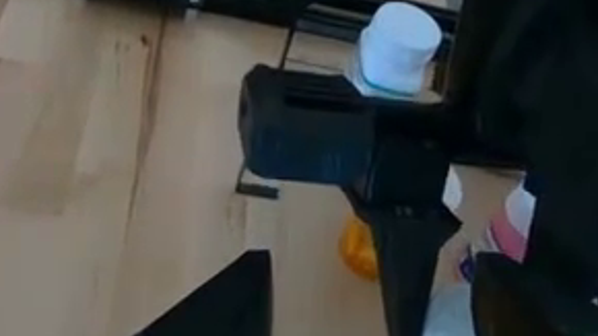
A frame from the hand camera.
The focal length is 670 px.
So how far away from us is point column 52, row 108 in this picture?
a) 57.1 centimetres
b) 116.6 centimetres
a)
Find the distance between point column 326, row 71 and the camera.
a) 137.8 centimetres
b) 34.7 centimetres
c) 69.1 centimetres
c)
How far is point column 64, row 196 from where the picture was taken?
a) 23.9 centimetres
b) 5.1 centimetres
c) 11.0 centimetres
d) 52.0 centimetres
d)
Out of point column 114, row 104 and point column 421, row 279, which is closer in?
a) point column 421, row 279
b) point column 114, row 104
a)
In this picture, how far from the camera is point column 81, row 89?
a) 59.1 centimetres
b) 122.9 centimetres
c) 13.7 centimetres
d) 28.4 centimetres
a)
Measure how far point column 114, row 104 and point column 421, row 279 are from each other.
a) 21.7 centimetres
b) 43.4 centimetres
b)
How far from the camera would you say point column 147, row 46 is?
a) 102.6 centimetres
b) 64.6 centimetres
b)
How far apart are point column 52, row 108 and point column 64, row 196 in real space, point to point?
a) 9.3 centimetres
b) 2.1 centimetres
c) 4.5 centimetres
a)
